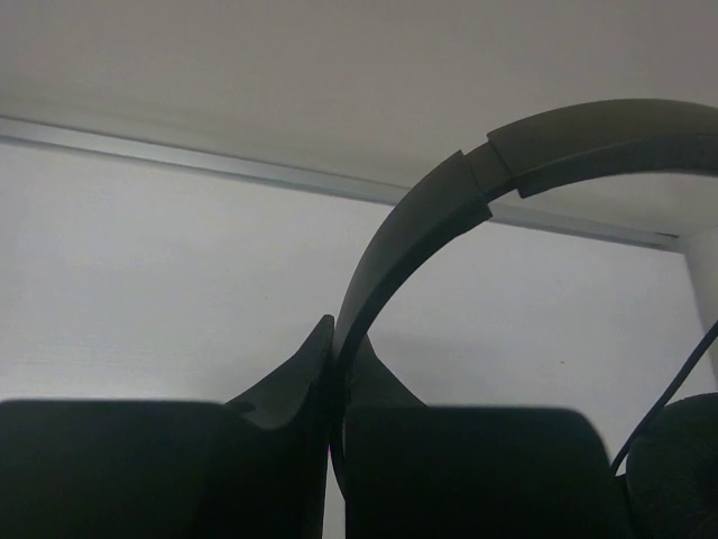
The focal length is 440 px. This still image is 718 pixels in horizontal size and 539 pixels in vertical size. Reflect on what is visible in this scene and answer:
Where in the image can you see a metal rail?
(224,163)

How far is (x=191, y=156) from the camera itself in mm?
518

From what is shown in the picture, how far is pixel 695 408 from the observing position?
14.3 centimetres

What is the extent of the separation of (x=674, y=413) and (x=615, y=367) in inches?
21.75

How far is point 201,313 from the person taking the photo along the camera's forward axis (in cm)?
46.9

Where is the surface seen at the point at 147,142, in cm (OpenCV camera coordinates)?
(-24.6, -15.3, 50.8)

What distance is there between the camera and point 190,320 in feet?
1.519

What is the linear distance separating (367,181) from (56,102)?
354 mm

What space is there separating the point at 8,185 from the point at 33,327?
0.498ft

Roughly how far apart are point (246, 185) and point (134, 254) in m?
0.149

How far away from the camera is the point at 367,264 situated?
0.321 feet

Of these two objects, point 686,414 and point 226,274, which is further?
point 226,274

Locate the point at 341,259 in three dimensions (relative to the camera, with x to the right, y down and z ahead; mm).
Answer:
(-21, -17, 540)

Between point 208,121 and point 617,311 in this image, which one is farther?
point 617,311

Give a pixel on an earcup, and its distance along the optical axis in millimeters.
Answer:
(672, 472), 135 millimeters

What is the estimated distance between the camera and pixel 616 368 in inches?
24.57

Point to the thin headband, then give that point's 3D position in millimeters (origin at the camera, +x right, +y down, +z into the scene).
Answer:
[415,225], at (11, -9, 85)

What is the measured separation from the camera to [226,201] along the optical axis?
1.693 ft

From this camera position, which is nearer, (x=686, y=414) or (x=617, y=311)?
(x=686, y=414)

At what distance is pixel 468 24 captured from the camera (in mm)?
349
